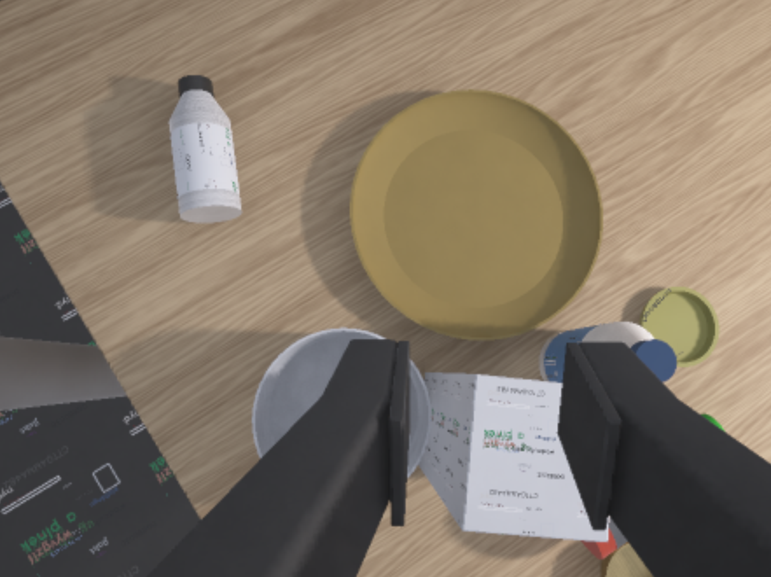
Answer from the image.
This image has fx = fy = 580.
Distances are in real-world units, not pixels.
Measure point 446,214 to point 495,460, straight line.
12 in
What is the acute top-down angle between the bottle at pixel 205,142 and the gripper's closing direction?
80 degrees
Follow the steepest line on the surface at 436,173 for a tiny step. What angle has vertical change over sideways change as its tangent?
0 degrees
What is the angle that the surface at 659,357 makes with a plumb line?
90 degrees
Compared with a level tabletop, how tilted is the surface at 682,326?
0 degrees
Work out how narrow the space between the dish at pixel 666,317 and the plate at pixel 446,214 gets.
3 in
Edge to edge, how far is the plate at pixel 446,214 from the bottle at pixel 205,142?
4 in
